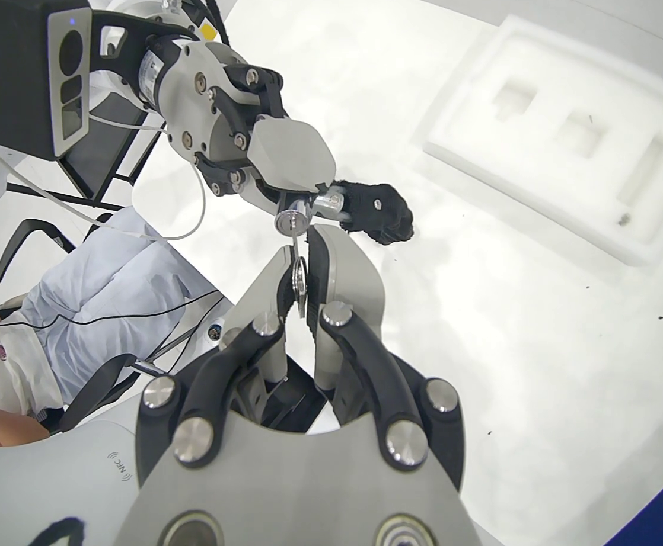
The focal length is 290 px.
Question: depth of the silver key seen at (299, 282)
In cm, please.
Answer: ~11.2 cm

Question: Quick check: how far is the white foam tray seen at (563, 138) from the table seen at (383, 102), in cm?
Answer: ~25.4 cm

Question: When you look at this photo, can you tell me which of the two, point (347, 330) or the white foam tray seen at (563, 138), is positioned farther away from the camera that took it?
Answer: the white foam tray seen at (563, 138)

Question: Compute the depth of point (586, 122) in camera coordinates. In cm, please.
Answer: ~33.6 cm

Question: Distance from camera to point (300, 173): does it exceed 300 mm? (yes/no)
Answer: no

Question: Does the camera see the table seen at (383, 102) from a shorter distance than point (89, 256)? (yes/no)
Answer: yes

